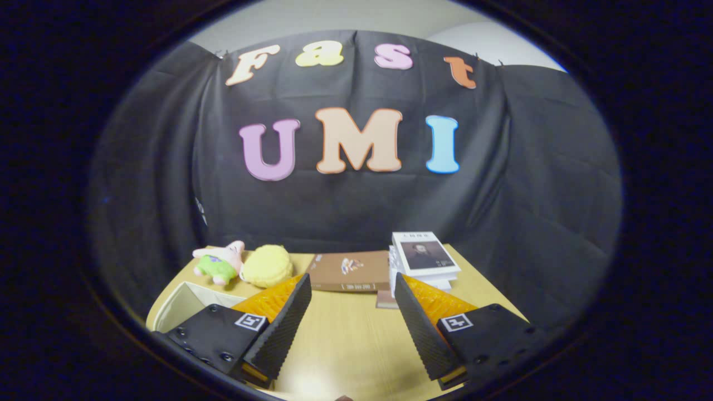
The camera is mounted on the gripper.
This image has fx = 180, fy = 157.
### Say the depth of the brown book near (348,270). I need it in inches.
19.6 inches

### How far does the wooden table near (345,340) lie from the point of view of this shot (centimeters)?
30.2 centimeters

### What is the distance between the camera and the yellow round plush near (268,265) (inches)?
17.6 inches

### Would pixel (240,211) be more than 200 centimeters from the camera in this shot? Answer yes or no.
no

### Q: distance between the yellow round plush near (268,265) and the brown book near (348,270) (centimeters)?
23.3 centimeters

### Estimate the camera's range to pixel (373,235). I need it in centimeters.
86.9 centimeters

